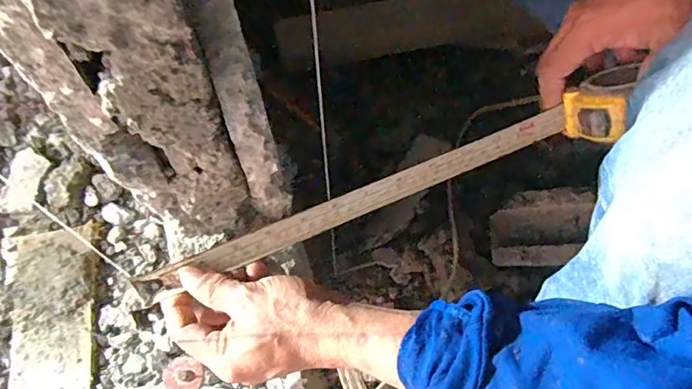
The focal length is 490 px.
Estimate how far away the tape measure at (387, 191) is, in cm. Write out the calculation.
Edge pixels: (150, 280), (637, 66)
Real size ≈ 37.5 cm
Size in the image = sqrt((637 - 150)^2 + (280 - 66)^2) = 532 px
Depth = focal length * real size / size in the image = 490 * 37.5 / 532 = 34.5 cm
